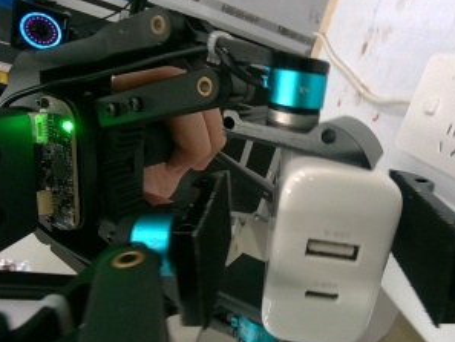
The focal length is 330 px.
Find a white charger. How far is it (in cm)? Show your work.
Position in the image: (337, 204)
Endpoints: (270, 243), (383, 265)
Size in the image = √((383 - 270)² + (265 - 243)²) = 115 px
Actual size ≈ 2.3 cm
Depth = focal length × actual size / size in the image = 330 × 2.3 / 115 = 6.6 cm
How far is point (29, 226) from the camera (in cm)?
9.5
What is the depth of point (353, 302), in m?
0.068
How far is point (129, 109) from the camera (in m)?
0.089
